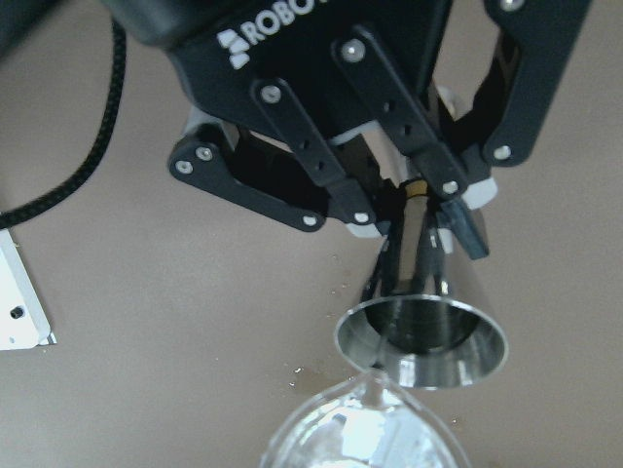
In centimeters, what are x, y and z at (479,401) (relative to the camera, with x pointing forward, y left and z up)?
(33.1, -12.3, -12.4)

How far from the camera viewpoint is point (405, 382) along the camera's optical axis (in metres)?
0.14

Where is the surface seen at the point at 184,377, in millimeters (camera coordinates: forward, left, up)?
(411, 117, -132)

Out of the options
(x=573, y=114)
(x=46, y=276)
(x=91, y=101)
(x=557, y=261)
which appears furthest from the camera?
(x=46, y=276)

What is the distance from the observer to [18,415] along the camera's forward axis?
1.661 feet

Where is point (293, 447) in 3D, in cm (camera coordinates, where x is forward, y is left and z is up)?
(12.0, 0.5, -5.7)

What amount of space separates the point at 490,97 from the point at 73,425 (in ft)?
1.74

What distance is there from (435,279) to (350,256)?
202 millimetres

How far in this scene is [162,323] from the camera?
0.40 meters

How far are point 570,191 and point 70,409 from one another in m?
0.51

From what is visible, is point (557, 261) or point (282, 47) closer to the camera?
point (282, 47)

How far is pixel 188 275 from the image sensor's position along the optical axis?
372mm

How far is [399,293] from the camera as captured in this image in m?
0.12

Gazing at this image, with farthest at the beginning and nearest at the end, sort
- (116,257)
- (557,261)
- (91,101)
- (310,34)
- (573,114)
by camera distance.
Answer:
(116,257)
(91,101)
(557,261)
(573,114)
(310,34)

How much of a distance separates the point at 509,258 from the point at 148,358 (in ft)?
1.06

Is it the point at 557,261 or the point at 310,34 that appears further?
the point at 557,261

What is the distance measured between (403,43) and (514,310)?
244 millimetres

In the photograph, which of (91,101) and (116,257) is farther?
(116,257)

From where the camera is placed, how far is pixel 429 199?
154 millimetres

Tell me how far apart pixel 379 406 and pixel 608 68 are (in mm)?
232

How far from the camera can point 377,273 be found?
13.2cm

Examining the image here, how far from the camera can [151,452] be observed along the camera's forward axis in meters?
0.46

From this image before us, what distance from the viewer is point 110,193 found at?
0.37 metres
